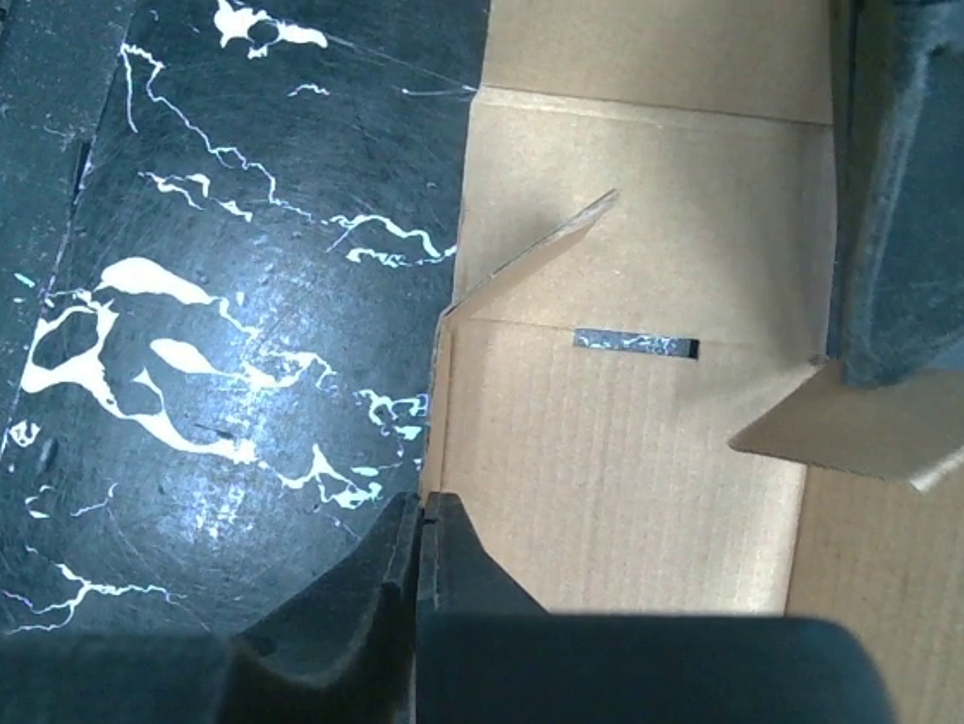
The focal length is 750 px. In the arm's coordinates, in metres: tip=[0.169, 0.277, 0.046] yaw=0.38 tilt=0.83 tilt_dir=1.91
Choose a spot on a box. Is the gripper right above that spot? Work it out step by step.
Box: pixel (947, 511)
Going straight down, the gripper lands at: (420, 487)
Error right in the image: about 0.102 m
Error up in the image: about -0.001 m
Image right, in the arm's axes = (cos(yaw), sin(yaw)) = (cos(0.38), sin(0.38)) = (0.929, 0.371)
Image up, in the arm's axes = (-sin(yaw), cos(yaw)) = (-0.371, 0.929)
Move = error right * image right + error up * image up = 0.102 * (0.929, 0.371) + (-0.001) * (-0.371, 0.929) = (0.095, 0.037) m
Target = tip + move = (0.169, 0.277) + (0.095, 0.037) = (0.264, 0.314) m
Distance to move = sqrt(0.095^2 + 0.037^2) = 0.102 m
Lined up (within 0.02 m)? 0.102 >= 0.02, so no
